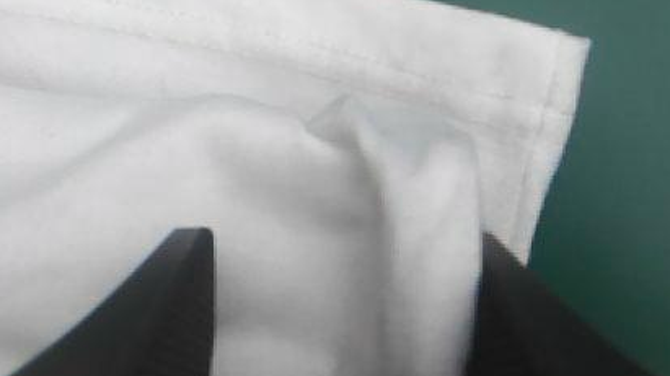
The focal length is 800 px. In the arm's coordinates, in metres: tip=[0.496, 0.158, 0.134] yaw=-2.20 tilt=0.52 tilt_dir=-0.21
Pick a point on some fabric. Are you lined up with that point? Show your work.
Fabric: pixel (15, 82)
Going straight down, the gripper lands at: (341, 280)
Offset right in the picture ≈ -0.070 m
Offset up in the picture ≈ 0.033 m
Picture right, in the arm's axes = (cos(yaw), sin(yaw)) = (cos(-2.20), sin(-2.20)) = (-0.589, -0.808)
Picture up, in the arm's axes = (-sin(yaw), cos(yaw)) = (0.808, -0.589)
Move = offset right × picture right + offset up × picture up = -0.070 × (-0.589, -0.808) + 0.033 × (0.808, -0.589) = (0.068, 0.037) m
Goal = tip + move = (0.496, 0.158) + (0.068, 0.037) = (0.564, 0.195) m
Distance to move = √(0.068² + 0.037²) = 0.077 m
Lined up (within 0.02 m)? 0.077 ≥ 0.02, so no
